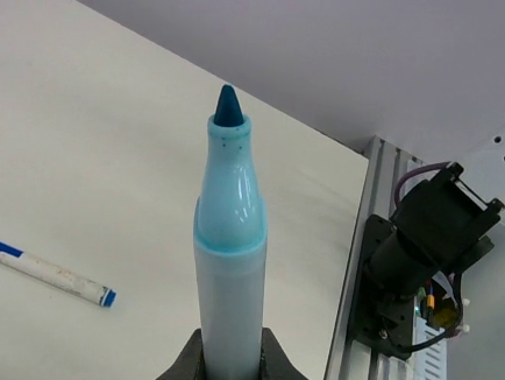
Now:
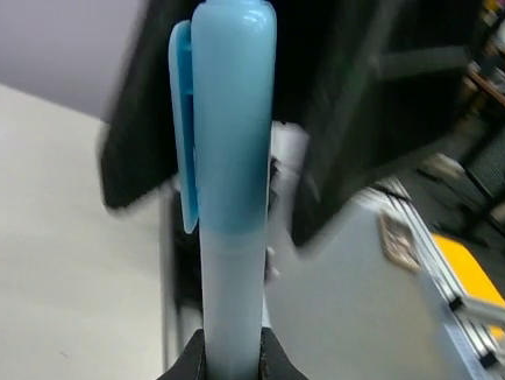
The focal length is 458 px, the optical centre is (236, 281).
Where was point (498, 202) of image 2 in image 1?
out of view
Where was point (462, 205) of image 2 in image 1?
out of view
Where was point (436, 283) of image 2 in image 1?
out of view
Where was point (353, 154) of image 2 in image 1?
moved
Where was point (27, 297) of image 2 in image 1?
hidden
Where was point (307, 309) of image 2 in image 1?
out of view
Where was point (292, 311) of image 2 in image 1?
[476, 379]
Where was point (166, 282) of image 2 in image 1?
[343, 309]
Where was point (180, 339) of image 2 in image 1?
[344, 375]
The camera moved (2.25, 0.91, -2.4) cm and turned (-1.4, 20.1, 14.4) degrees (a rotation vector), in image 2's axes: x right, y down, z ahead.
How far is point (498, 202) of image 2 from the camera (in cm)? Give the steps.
Same point in image 1: out of view, so can't triangulate
Depth by eye ≈ 355.4 cm
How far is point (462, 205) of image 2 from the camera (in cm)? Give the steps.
Same point in image 1: out of view, so can't triangulate
Depth by eye ≈ 401.8 cm
